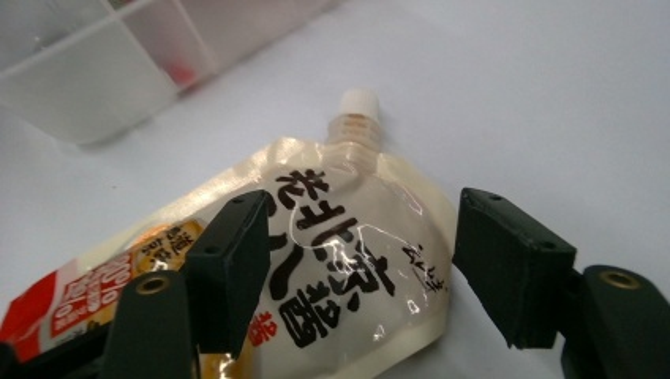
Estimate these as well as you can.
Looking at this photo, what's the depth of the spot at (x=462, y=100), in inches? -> 6.0 inches
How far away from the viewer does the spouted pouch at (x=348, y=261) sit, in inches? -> 4.1 inches
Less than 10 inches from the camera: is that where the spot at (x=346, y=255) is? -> Yep
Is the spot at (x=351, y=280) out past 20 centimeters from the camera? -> Nope
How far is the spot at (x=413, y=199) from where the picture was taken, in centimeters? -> 11.8 centimeters
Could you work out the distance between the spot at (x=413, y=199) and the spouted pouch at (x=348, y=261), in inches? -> 1.3 inches
